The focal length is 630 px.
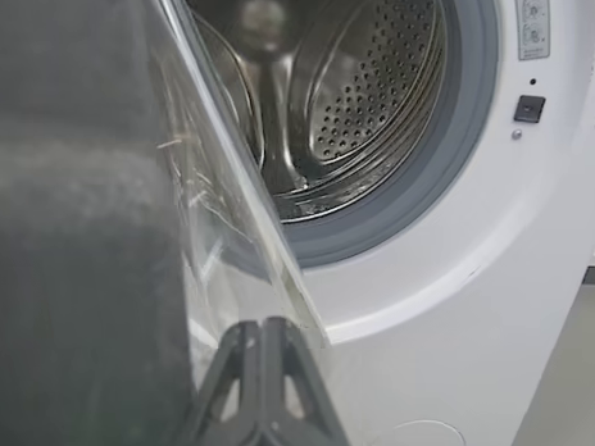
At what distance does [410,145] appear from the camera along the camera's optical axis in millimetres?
588

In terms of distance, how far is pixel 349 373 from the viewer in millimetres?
635

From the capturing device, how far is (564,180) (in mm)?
560

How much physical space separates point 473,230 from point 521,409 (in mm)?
230

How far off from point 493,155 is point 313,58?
39.1 centimetres

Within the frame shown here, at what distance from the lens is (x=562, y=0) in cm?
51.5

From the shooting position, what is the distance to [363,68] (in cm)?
89.4

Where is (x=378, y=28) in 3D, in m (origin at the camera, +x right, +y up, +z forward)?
(0.105, 0.254, 0.873)

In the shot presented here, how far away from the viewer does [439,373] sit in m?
0.65

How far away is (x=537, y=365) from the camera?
0.65 meters

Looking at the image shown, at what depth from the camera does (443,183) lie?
0.57m

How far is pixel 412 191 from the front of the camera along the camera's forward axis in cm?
57.8

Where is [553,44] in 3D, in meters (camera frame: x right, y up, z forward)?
(0.203, 0.141, 0.529)

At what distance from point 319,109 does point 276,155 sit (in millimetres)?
89

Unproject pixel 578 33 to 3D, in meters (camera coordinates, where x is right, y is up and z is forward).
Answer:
(0.221, 0.148, 0.523)
